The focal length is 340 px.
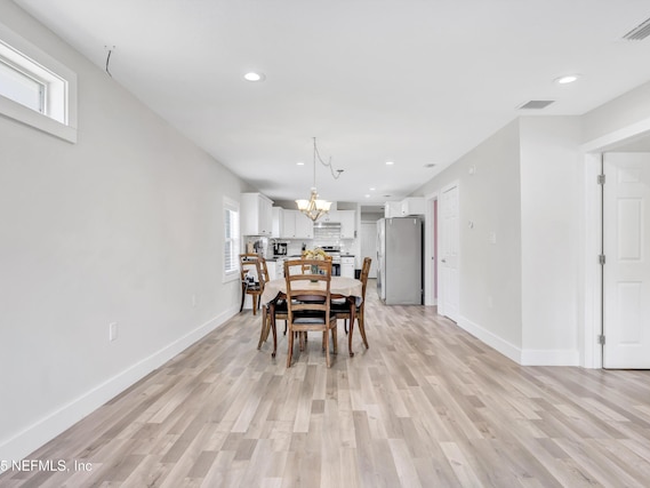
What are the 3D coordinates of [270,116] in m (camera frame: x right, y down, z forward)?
(-0.52, -1.22, 3.29)

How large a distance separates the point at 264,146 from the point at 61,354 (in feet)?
9.91

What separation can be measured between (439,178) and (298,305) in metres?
3.87

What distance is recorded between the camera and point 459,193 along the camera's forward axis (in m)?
4.94

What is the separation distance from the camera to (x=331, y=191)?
7.78 metres

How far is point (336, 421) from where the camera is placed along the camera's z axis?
2234 millimetres

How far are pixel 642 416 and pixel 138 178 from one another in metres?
4.15

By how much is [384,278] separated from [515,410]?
4.67m

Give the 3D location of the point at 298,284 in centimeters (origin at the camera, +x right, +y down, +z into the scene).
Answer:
(-29, 45, 391)

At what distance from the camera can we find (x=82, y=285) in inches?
90.7

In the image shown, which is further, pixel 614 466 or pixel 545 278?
pixel 545 278

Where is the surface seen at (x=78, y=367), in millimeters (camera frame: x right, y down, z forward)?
(-1586, 794, 2251)

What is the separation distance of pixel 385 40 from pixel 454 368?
278cm

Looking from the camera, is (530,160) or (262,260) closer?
(530,160)

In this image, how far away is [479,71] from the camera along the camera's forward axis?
2450 mm

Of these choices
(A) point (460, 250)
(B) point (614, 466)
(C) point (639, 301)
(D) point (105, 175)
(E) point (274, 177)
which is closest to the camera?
(B) point (614, 466)

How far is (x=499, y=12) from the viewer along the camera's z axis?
181 centimetres

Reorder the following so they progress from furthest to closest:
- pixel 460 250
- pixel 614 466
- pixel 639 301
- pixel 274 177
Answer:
pixel 274 177
pixel 460 250
pixel 639 301
pixel 614 466

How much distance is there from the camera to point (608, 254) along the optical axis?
317 centimetres

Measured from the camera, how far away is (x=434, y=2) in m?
1.74

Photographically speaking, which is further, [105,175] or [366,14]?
[105,175]

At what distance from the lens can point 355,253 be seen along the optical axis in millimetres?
9876

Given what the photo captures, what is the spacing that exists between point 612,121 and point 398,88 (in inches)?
75.6
